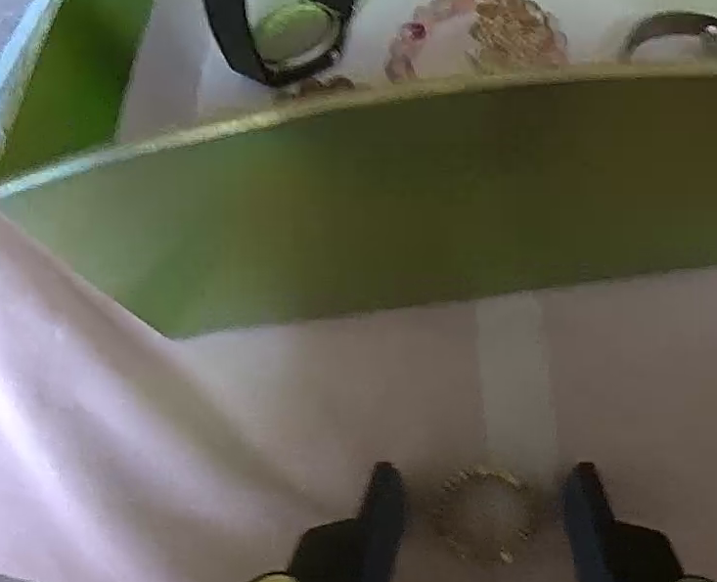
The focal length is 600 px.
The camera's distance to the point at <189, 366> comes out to one hundred forty-six millimetres.
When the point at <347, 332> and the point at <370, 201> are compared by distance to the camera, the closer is the point at <370, 201>.
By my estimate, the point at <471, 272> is one hundred twenty-four millimetres from the camera.
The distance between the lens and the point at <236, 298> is one hundred thirty millimetres.
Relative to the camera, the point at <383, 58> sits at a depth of one hundred seventy-two millimetres.
